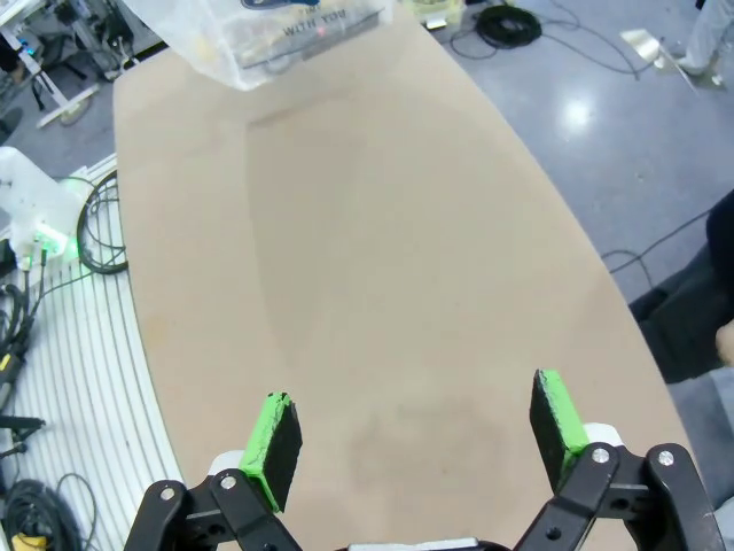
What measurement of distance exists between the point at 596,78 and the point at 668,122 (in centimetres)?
36.7

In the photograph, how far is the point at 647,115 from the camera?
1358mm

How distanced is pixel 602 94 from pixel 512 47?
441mm

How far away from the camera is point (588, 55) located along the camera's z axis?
1491 millimetres

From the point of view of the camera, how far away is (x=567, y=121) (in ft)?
4.503

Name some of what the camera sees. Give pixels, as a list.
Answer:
- bare table (367,288)
- bag (266,35)

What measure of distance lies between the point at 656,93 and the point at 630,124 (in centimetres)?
33.0

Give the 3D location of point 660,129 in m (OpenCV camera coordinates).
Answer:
(1.243, -0.659, 1.330)

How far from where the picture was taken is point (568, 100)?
1.407 meters

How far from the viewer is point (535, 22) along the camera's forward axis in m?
1.567

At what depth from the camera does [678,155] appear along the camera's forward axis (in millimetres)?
1282

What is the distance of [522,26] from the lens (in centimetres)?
157.0

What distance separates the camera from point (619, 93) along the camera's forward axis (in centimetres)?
140.5

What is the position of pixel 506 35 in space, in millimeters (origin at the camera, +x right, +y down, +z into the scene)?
(653, -1128, 1555)
